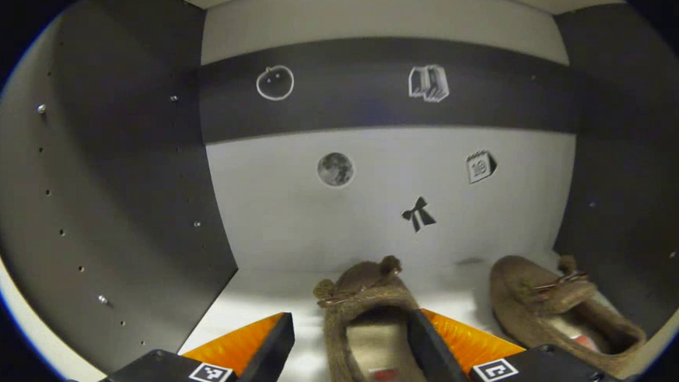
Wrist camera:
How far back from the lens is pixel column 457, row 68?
229 millimeters
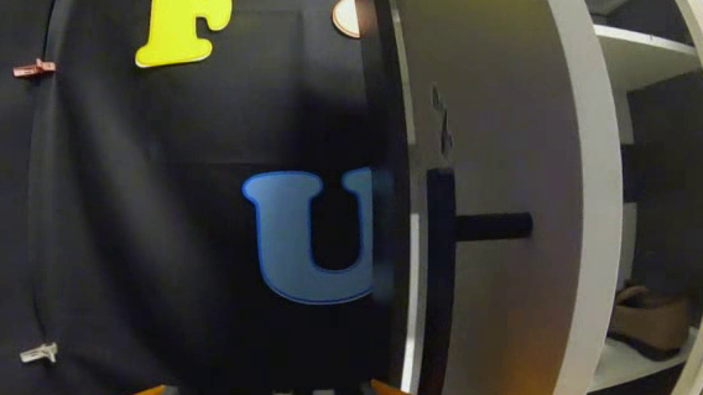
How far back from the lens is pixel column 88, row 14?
786 millimeters
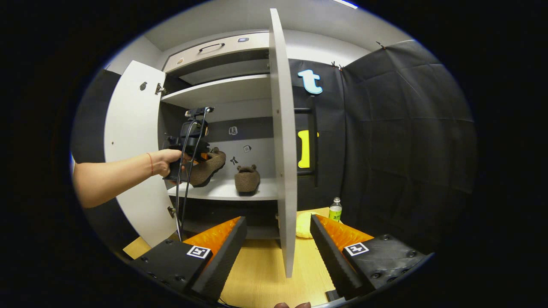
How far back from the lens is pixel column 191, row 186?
528 millimeters
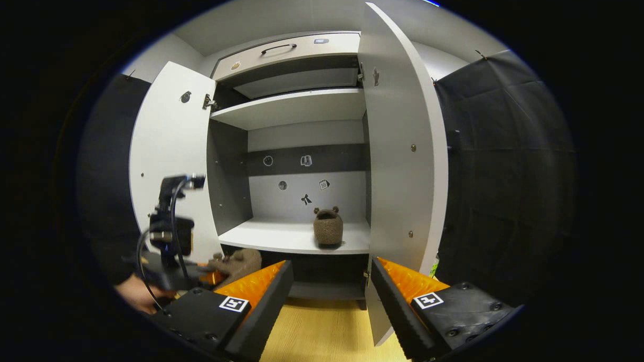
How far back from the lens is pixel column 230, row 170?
570 millimeters
